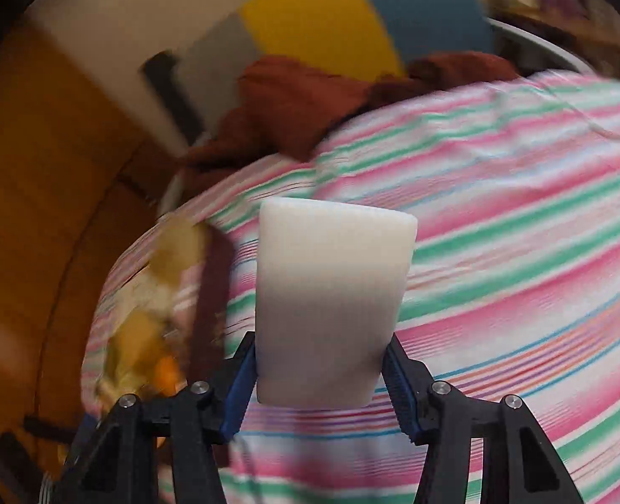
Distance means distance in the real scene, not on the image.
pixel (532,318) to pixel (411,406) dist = 124 millimetres
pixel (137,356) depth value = 201 millimetres
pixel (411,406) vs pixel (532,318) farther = pixel (532,318)
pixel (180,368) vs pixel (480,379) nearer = pixel (480,379)
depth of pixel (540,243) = 137 millimetres
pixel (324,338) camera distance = 104 millimetres
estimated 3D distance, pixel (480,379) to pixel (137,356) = 291 millimetres
